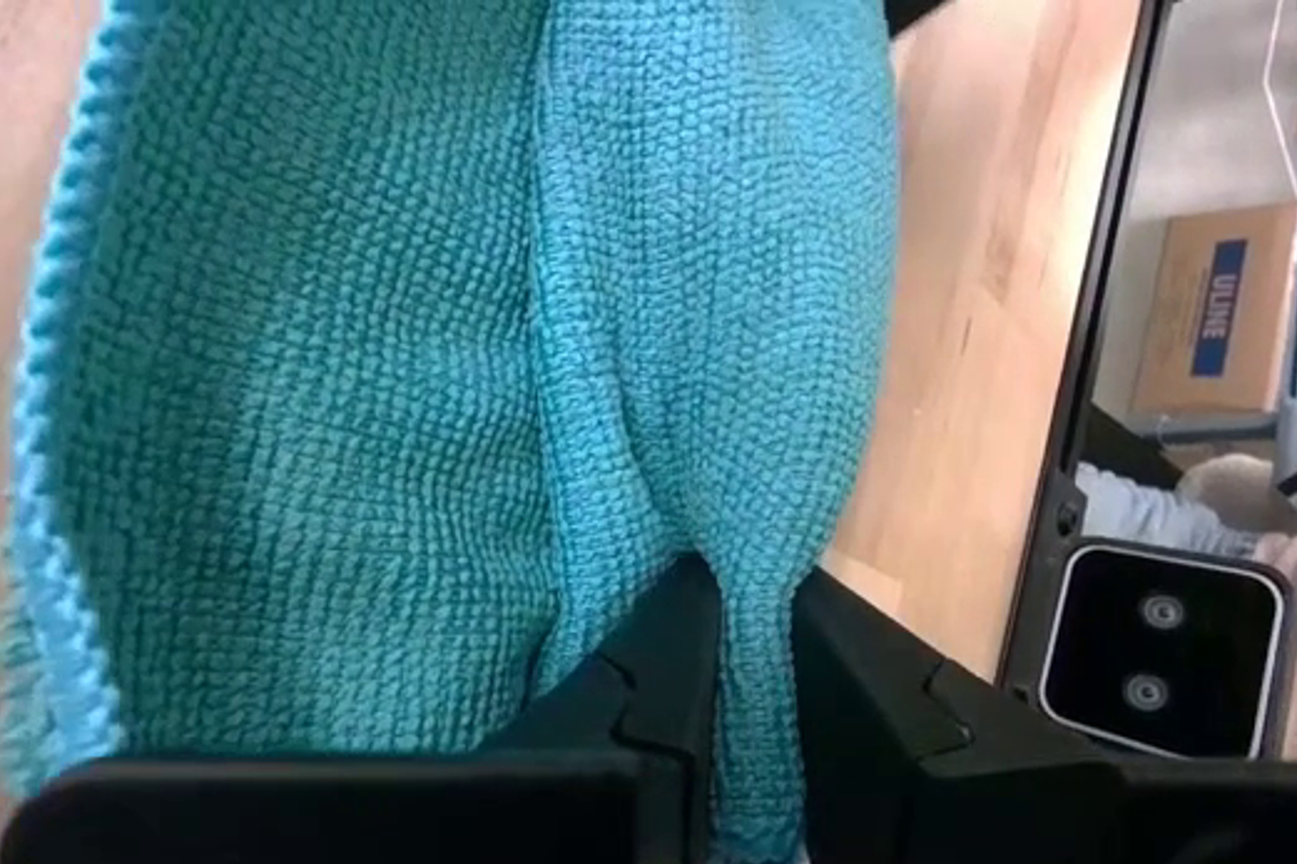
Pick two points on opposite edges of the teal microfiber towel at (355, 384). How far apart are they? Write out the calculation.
True span ~ 9.1 cm
Opposite edges: (23, 339), (859, 454)
Span in pixels = sqrt((859 - 23)**2 + (454 - 339)**2) = 844 px
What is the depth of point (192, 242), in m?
0.083
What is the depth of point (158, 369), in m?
0.081
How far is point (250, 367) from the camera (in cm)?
8.7
